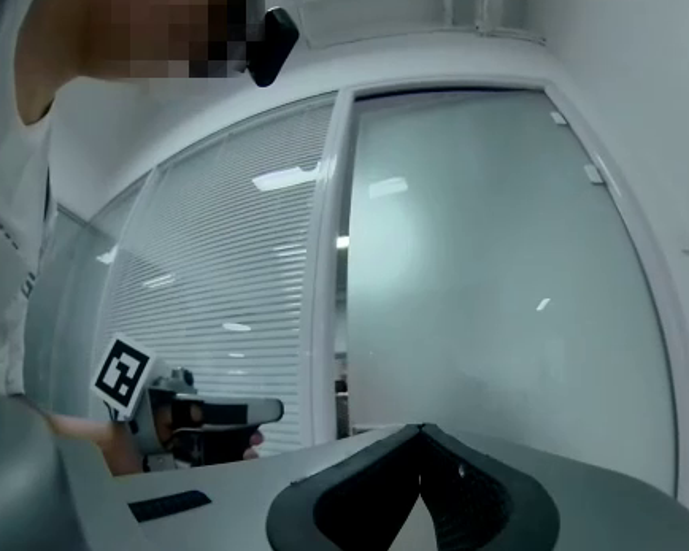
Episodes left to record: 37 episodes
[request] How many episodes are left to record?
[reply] There are 37 episodes left to record.
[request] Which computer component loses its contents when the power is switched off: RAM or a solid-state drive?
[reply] RAM
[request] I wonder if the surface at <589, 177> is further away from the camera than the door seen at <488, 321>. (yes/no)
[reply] Yes.
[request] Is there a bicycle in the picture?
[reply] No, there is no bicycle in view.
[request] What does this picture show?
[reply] A wide-angle view from a gripper shows a room with a frosted glass panel, glass covered by blinds, and a person at the left whose hand is by a dark device carrying a black-and-white square marker.
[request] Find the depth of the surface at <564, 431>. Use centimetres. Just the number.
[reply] 32.5
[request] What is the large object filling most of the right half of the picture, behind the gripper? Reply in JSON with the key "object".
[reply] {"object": "frosted glass door"}
